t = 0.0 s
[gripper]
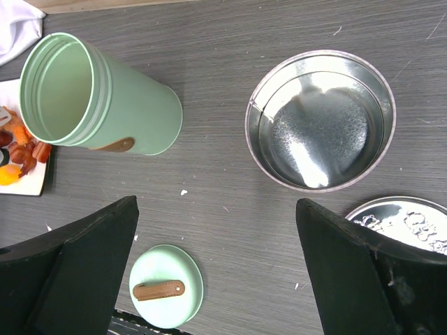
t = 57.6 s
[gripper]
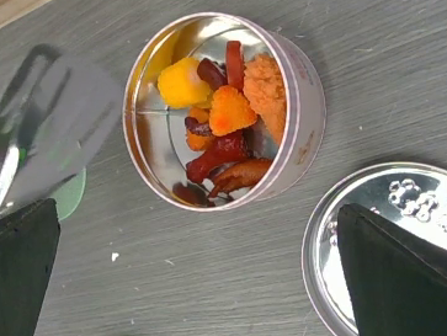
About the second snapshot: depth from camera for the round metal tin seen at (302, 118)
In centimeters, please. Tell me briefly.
It's about 30.9 centimetres away.
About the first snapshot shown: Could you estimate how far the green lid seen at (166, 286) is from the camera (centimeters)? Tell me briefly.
Approximately 35.1 centimetres.
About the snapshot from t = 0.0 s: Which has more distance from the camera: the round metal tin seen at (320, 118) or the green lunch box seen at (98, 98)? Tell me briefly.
The round metal tin is deeper.
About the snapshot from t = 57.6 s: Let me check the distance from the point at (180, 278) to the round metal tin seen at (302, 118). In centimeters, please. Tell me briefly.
They're about 19.3 centimetres apart.
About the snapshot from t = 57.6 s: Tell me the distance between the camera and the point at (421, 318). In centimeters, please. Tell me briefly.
It's 9.6 centimetres away.
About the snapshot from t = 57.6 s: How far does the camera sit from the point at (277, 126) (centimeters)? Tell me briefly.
About 33.5 centimetres.
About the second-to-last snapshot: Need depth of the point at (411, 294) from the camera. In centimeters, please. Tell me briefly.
I'd say 6.1 centimetres.
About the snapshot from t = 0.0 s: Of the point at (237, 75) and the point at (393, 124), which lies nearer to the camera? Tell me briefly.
The point at (393, 124), I think.
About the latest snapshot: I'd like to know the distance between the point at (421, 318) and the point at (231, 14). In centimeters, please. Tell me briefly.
Close to 32.6 centimetres.
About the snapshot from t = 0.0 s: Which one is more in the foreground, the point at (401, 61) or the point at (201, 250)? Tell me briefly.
That's the point at (401, 61).
